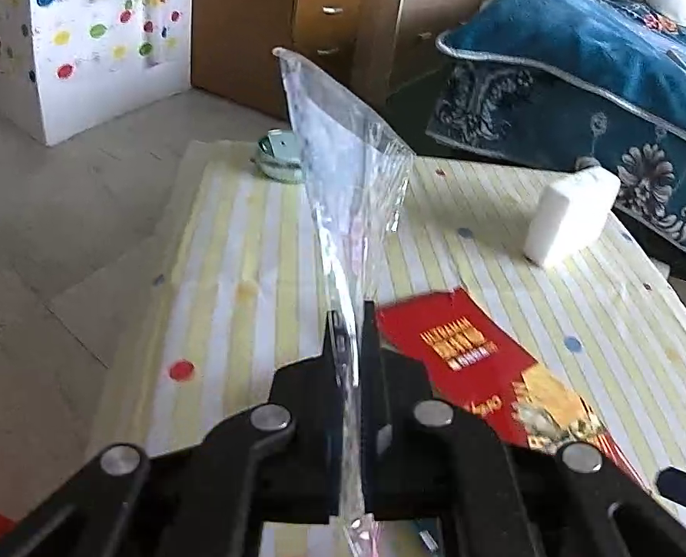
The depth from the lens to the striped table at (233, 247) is 0.336 m.
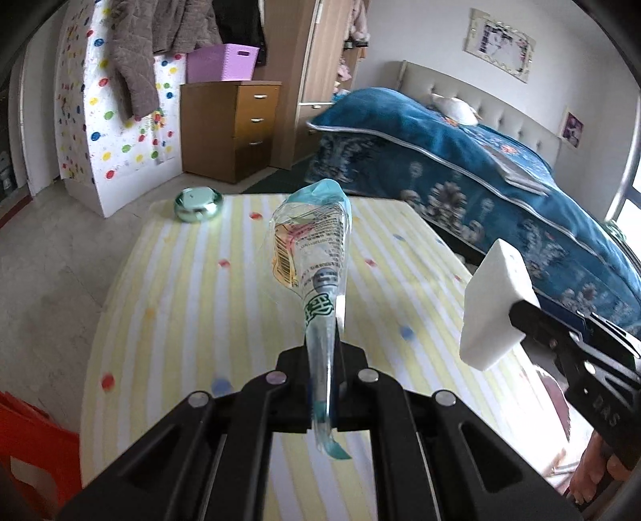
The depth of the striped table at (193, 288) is 0.204 m.
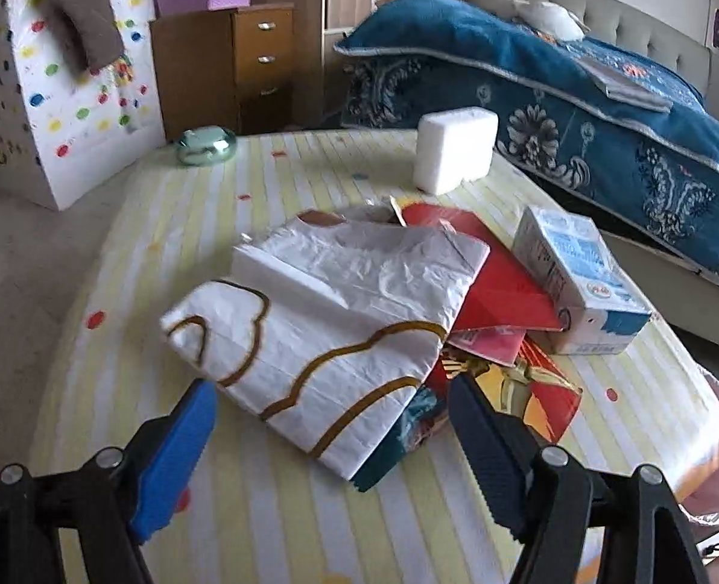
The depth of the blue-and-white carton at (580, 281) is 0.183 m.
